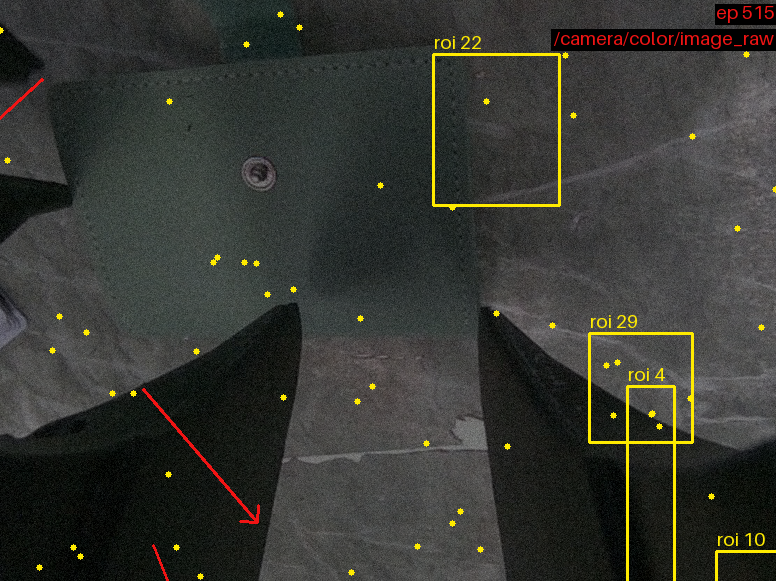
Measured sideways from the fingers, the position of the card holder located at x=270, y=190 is one inch to the left.
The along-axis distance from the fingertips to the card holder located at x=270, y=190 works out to one inch.
